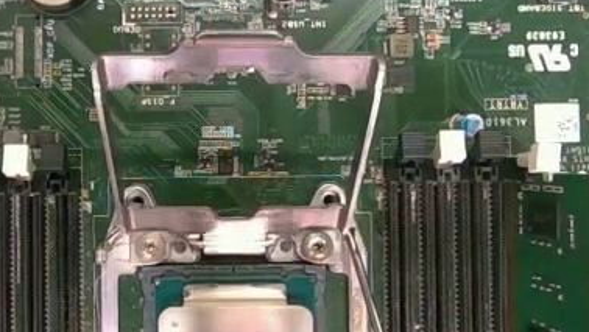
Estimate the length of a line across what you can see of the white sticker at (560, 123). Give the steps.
Real size: about 1.4 cm
Opposite edges: (533, 123), (580, 123)
Apparent size = 580 - 533 = 47 px
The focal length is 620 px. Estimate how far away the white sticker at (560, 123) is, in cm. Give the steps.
Depth = focal length * real size / apparent size = 620 * 1.4 / 47 = 18.5 cm
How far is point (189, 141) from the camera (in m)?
0.179
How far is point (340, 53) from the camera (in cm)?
17.8
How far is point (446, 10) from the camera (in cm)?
17.9
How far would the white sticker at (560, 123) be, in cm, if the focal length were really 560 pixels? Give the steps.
Depth = focal length * real size / apparent size = 560 * 1.4 / 47 = 16.7 cm
